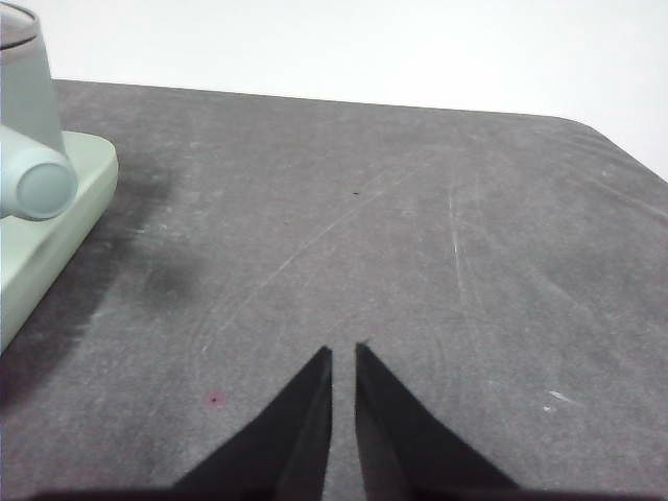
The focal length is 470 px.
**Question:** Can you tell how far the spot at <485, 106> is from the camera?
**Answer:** 69.5 cm

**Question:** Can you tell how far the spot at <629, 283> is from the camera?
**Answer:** 36.8 cm

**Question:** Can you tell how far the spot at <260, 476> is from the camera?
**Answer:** 6.9 cm

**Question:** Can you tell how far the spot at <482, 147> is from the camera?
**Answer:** 58.3 cm

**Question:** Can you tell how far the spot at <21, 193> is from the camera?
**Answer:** 18.6 cm

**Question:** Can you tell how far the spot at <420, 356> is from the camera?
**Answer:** 28.2 cm

